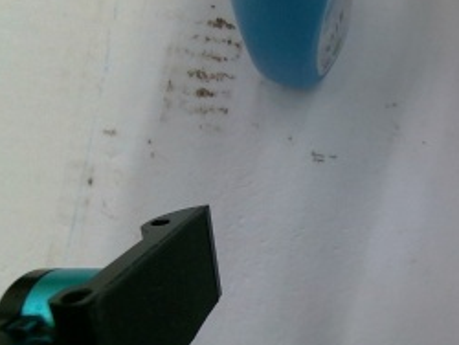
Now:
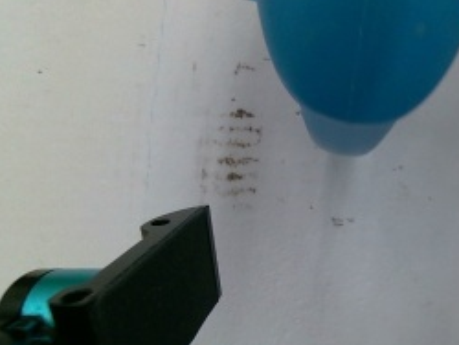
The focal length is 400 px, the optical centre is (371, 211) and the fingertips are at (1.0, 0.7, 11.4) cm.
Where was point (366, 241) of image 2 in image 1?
[349, 183]
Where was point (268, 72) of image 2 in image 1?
out of view
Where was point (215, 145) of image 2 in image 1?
[186, 55]
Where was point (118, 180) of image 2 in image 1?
[66, 81]
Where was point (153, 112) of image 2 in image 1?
[117, 9]
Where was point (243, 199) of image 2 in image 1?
[212, 119]
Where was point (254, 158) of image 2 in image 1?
[229, 75]
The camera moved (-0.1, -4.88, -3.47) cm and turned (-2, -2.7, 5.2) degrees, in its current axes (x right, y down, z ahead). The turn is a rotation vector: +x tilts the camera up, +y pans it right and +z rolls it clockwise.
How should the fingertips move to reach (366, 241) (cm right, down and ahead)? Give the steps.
Match in image 1: (349, 183)
Lens distortion: small
With the camera's turn undone = (349, 183) rotated by (2, 2.7, -5.2) degrees = (365, 170)
Shift in y = 170 − 241 = -71 px
Pixels from centre = 170 − 211 = -41 px
Depth = (focal length × move down − pixels from centre × move ahead) ÷ shift = (400 × (-4.88) − (-41) × (-3.47)) ÷ (-71) = (-1952 − 142.27) ÷ (-71) = -2094.27 ÷ (-71) = 29.5 cm
Right of the camera = (x − centre x) × depth ÷ focal length = (366 − 371) × 29.5 ÷ 400 = -0.4 cm
Down from the camera = (y − centre y) × depth ÷ focal length = (241 − 211) × 29.5 ÷ 400 = 2.2 cm
From the fingertips = (right, down, depth) − fingertips = (-0.4, 2.2, 29.5) − (1.0, 0.7, 11.4) = (-1.4, 1.5, 18.1) cm
Is that point where the fingertips would close? no
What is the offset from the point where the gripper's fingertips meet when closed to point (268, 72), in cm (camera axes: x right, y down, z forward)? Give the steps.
Match in image 1: out of view, so can't triangulate
Estimated depth ≈ 28.6 cm
Right of the camera = (x − centre x) × depth ÷ focal length = (268 − 371) × 28.6 ÷ 400 = -7.4 cm
Down from the camera = (y − centre y) × depth ÷ focal length = (72 − 211) × 28.6 ÷ 400 = -9.9 cm
From the fingertips = (right, down, depth) − fingertips = (-7.4, -9.9, 28.6) − (1.0, 0.7, 11.4) = (-8.4, -10.6, 17.2) cm
Is that point where the fingertips would close? no
